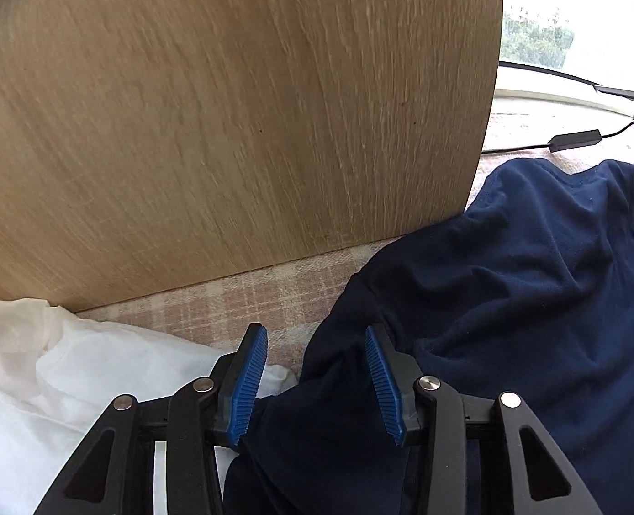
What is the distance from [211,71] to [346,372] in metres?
0.142

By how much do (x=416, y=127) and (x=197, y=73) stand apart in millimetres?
94

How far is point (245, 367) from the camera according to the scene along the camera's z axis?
91 millimetres

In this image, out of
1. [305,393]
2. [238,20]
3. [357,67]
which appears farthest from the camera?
[305,393]

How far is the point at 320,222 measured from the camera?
0.155m

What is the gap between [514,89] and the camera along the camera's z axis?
0.227 meters

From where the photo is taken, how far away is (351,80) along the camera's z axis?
0.090 metres

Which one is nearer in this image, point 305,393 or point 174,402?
point 174,402

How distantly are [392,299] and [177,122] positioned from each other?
0.441ft

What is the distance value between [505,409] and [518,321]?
0.090 m

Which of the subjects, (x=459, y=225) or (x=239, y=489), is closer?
(x=239, y=489)

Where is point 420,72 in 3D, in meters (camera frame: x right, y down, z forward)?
(0.041, -0.073, 0.089)

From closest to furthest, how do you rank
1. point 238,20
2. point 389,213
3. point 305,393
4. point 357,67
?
point 238,20 → point 357,67 → point 305,393 → point 389,213

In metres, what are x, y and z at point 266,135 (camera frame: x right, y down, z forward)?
(-0.020, -0.049, 0.104)

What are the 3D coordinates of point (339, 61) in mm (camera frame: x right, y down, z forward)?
(8, -70, 82)

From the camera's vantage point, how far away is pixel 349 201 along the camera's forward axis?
0.478ft

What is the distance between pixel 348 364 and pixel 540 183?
19.1 cm

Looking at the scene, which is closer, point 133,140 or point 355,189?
point 133,140

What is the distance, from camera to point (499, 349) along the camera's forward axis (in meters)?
0.128

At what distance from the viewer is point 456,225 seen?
15.9 cm

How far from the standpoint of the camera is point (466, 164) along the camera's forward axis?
5.34 inches

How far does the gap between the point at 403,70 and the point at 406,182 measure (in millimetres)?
64

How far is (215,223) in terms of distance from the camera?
13.9 cm
